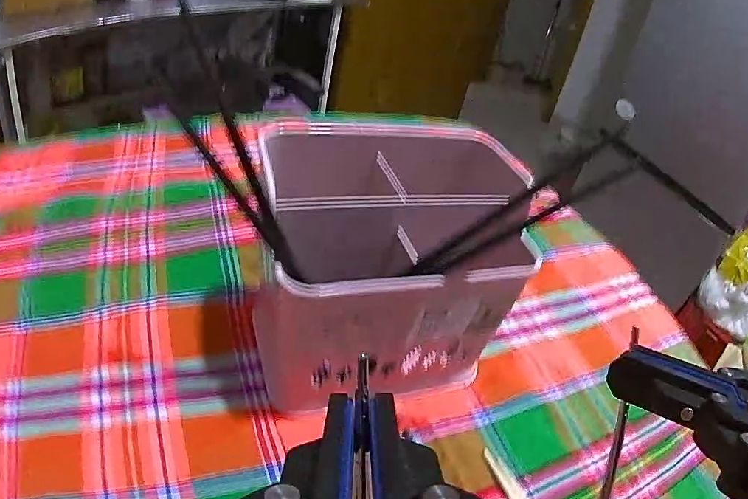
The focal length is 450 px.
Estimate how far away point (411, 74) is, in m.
1.774
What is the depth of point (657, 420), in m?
0.305
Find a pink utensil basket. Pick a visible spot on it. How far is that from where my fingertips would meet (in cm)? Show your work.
Where the fingertips would meet: at (363, 407), depth ≈ 13.1 cm
Pink utensil basket: at (425, 324), depth ≈ 24.2 cm
Ahead = object depth - fingertip depth = 24.2 - 13.1 = 11.1 cm
Right of the fingertips ≈ 3.3 cm
Down from the fingertips ≈ -1.6 cm
Straight-line distance = √(ahead² + right² + down²) = √(11.1² + 3.3² + (-1.6)²) = 11.7 cm
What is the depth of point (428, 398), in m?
0.295
